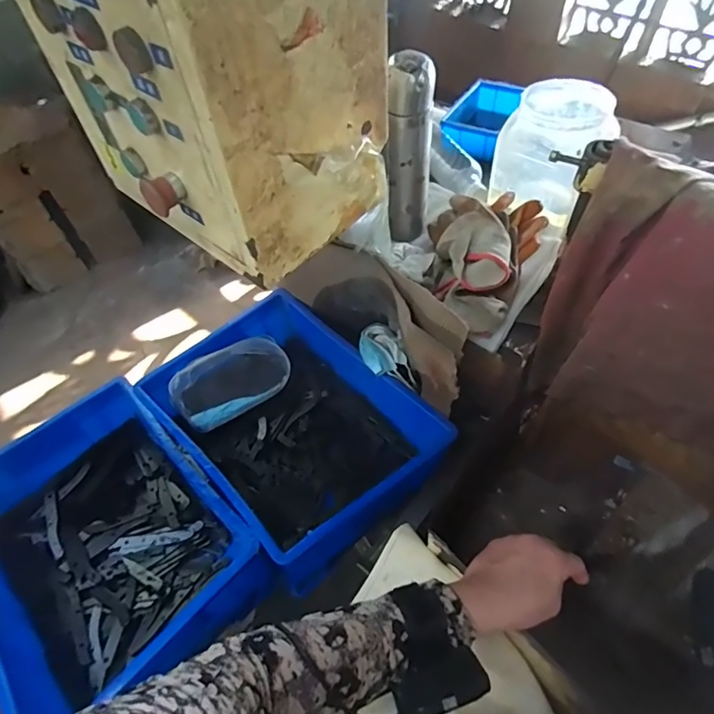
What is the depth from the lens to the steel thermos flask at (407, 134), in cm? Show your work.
Opposite edges: (411, 49), (402, 242)
Actual size parallel to the image plane ~ 25.2 cm
Size in pixels = sqrt((411 - 402)**2 + (242 - 49)**2) = 193 px
Focal length ~ 490 px
Depth = focal length * actual size / size in pixels = 490 * 25.2 / 193 = 64.0 cm
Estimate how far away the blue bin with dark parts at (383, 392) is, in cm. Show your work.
Opposite edges: (218, 327), (373, 525)
Actual size parallel to the image plane ~ 39.6 cm
Size in pixels = sqrt((373 - 218)**2 + (525 - 327)**2) = 251 px
Depth = focal length * actual size / size in pixels = 490 * 39.6 / 251 = 77.3 cm
